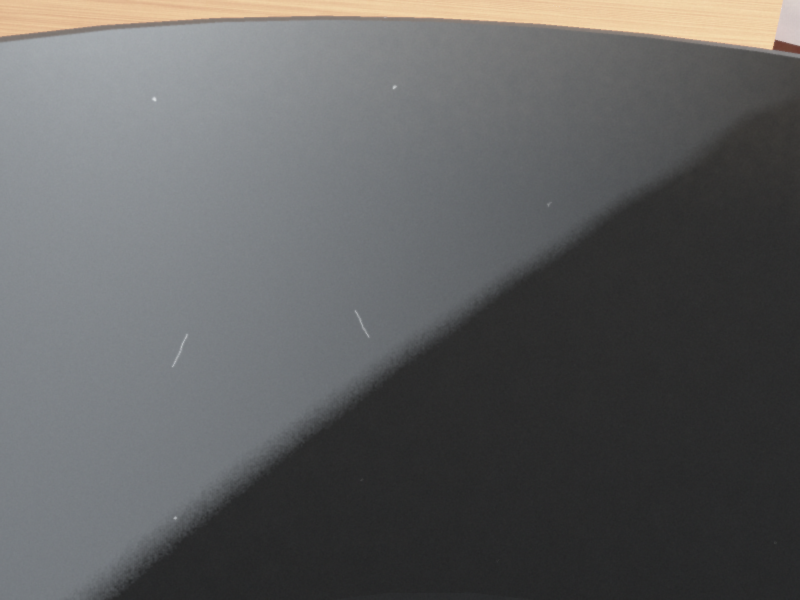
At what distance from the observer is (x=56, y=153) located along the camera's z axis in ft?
0.515

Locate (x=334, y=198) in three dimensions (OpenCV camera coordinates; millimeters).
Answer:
(-11, -17, 185)

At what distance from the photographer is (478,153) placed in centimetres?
18.7

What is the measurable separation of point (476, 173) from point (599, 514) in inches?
2.79

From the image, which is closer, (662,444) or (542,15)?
(662,444)

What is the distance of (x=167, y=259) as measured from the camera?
6.91 inches

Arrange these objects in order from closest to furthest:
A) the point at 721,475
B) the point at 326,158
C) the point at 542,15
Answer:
the point at 326,158
the point at 721,475
the point at 542,15

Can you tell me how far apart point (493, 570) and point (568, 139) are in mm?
88

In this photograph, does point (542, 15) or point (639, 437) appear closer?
point (639, 437)

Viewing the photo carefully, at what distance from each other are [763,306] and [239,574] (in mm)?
105

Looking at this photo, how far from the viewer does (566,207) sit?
7.52 inches

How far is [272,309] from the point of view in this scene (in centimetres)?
18.9

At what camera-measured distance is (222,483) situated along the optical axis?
0.199 metres

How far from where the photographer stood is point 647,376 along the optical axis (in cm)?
20.0

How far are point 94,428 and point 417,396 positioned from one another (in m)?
0.058

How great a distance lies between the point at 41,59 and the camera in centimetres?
15.1

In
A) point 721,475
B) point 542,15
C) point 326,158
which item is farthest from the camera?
point 542,15

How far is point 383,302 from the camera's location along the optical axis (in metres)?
0.196

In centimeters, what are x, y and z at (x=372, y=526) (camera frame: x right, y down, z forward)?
(-0.5, 4.3, 21.5)

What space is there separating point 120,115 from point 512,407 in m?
0.088

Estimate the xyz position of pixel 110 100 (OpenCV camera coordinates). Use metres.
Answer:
(-0.041, -0.028, 0.160)

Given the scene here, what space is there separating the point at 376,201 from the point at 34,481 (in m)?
0.070
